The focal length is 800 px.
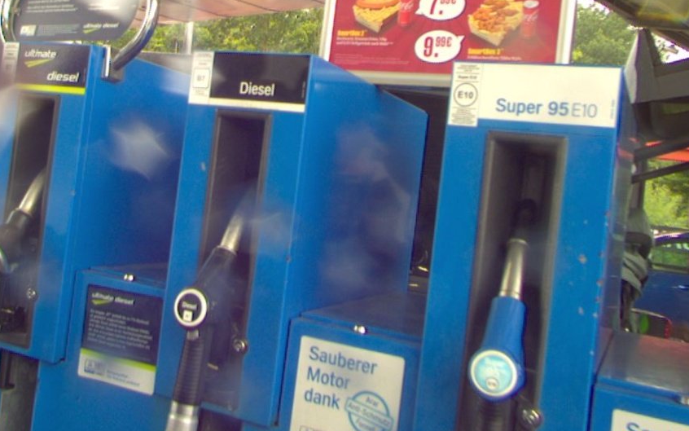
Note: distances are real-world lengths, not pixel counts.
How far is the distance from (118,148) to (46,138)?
0.42 ft

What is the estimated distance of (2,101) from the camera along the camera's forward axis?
4.87 feet

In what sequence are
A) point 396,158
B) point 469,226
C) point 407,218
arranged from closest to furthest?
point 396,158 → point 407,218 → point 469,226

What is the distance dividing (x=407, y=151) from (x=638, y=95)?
52 cm

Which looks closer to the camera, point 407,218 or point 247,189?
point 407,218

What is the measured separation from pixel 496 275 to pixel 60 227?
160 cm

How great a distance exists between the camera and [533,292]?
7.85 feet

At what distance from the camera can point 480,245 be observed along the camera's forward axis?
2.35 metres

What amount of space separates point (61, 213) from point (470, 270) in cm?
136

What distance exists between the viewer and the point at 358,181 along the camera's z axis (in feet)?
4.42

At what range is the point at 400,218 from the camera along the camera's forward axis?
162 centimetres

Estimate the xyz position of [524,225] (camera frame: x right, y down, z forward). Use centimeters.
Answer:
(41, 2, 201)

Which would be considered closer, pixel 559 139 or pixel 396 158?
pixel 559 139

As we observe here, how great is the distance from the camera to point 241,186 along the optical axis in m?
1.83

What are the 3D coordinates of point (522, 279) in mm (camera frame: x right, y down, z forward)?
(479, 164, 2391)

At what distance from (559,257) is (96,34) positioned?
4.76ft

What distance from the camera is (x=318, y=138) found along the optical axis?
115 centimetres

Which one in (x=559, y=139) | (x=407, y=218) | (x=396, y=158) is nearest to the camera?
(x=559, y=139)

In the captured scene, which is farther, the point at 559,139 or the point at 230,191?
the point at 230,191

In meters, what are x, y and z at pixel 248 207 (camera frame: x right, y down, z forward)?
(-0.23, -0.02, 1.90)

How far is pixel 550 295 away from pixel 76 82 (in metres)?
1.50

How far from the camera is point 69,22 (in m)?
1.18

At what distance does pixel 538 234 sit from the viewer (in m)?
2.14
